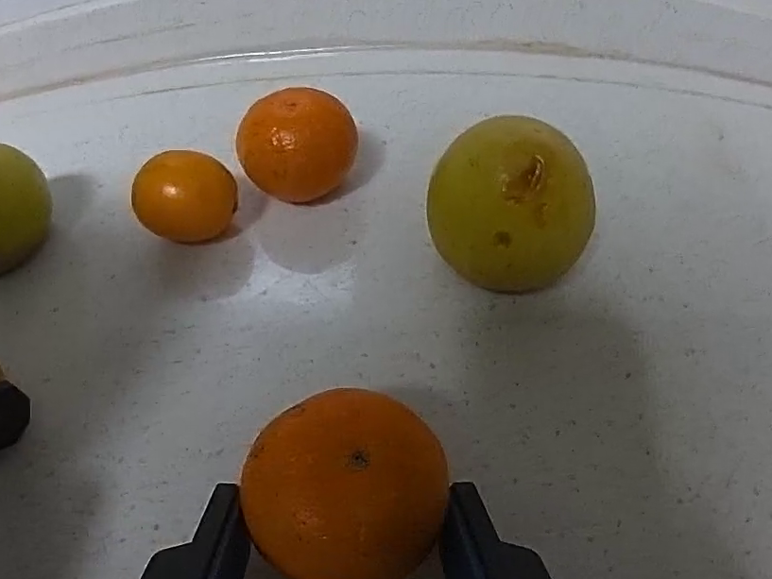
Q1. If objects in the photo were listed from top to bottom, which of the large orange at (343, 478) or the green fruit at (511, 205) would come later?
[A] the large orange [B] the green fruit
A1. A

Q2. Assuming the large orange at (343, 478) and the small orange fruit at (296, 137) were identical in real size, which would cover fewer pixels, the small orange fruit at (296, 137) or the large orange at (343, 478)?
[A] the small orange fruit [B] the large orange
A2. A

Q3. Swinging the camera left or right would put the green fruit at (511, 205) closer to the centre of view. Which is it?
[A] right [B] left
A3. A

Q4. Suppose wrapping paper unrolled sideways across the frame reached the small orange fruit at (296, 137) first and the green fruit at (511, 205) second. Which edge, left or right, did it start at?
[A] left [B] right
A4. A

